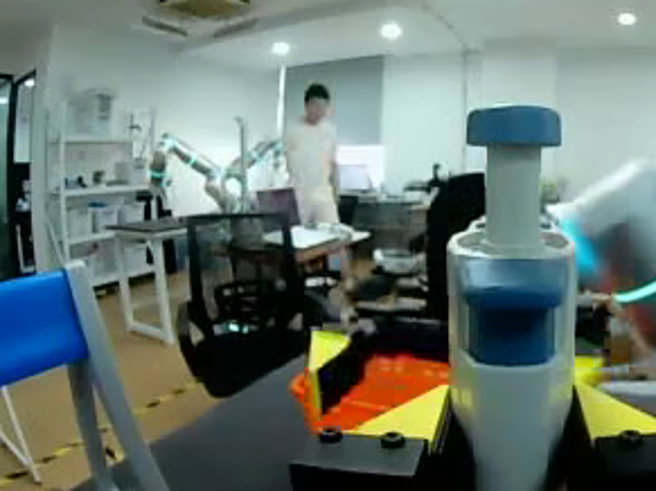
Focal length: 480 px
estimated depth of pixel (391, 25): 443 centimeters
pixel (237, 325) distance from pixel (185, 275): 340 centimeters
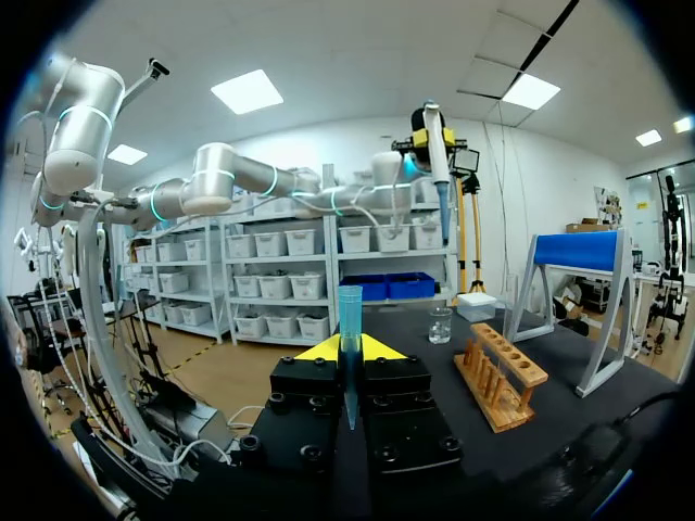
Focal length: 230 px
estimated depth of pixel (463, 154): 166 centimeters
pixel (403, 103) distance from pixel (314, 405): 282 centimeters
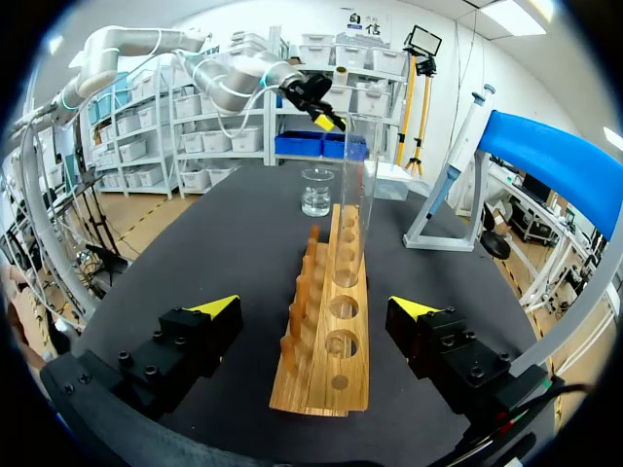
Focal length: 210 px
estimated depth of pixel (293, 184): 56 centimeters
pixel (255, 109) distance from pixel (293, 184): 146 centimeters
